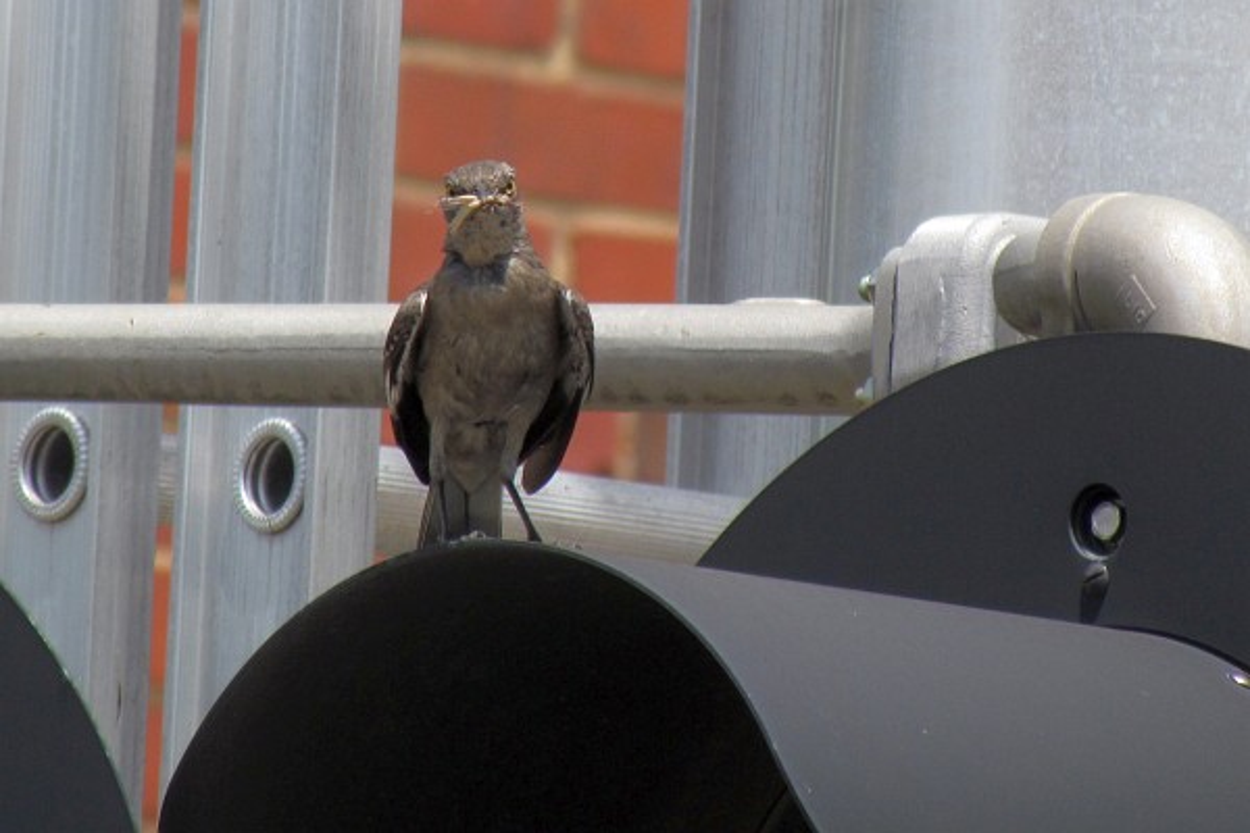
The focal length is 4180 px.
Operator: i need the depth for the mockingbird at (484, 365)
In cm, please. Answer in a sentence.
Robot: The mockingbird at (484, 365) is at a depth of 182 centimetres.
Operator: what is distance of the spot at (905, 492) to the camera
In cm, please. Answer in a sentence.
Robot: The camera is separated from the spot at (905, 492) by 120 centimetres.
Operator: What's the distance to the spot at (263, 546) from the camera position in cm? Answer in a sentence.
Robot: The spot at (263, 546) lies at roughly 132 centimetres from the camera.
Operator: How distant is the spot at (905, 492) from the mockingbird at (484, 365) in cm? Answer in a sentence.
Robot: From the mockingbird at (484, 365) to the spot at (905, 492) it is 64 centimetres.
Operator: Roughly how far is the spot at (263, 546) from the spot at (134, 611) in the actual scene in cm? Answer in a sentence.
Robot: The straight-line distance between the spot at (263, 546) and the spot at (134, 611) is 6 centimetres.
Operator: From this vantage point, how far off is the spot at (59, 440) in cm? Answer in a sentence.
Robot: The distance between the lens and the spot at (59, 440) is 140 centimetres.
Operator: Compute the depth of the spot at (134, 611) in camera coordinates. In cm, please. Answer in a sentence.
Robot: The distance from the camera to the spot at (134, 611) is 135 centimetres.
